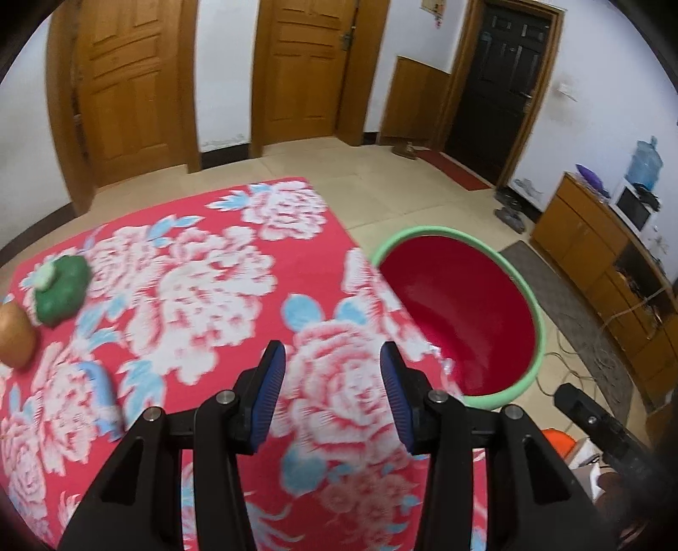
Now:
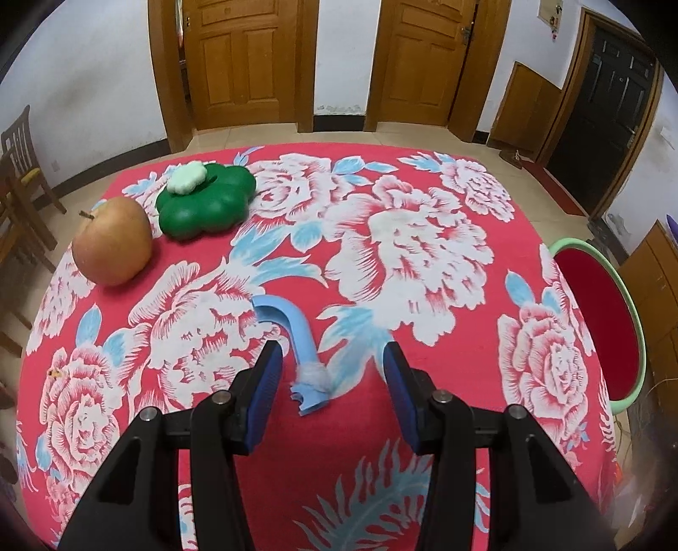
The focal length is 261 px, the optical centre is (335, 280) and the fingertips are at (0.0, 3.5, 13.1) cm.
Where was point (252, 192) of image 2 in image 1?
[89, 275]
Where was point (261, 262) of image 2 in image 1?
[91, 335]
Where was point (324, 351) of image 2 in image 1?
[121, 397]
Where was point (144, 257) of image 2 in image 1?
[32, 343]
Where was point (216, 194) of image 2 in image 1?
[62, 287]
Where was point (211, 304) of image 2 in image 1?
[66, 371]
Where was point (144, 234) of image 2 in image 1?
[26, 327]
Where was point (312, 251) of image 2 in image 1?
[119, 319]
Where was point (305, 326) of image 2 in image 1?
[106, 381]
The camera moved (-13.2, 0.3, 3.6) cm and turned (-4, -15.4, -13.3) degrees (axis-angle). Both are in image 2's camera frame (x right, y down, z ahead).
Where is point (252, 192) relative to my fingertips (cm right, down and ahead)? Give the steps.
In image 1: (89, 275)
Lens distortion: too large to triangulate
Depth ≈ 21.6 cm
Right of the camera ≈ -7.4 cm
Down from the camera ≈ -7.9 cm
Offset = (right, down, depth) - fingertips = (-7.4, -7.9, 21.6) - (0.0, 3.5, 13.1) = (-7.4, -11.4, 8.5) cm
Between the fingers? no
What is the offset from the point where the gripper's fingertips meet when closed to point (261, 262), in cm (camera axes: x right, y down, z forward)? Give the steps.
In image 1: (91, 335)
Lens distortion: too large to triangulate
Depth ≈ 18.1 cm
Right of the camera ≈ -5.3 cm
Down from the camera ≈ -1.3 cm
Offset = (right, down, depth) - fingertips = (-5.3, -1.3, 18.1) - (0.0, 3.5, 13.1) = (-5.3, -4.8, 5.0) cm
Between the fingers? no
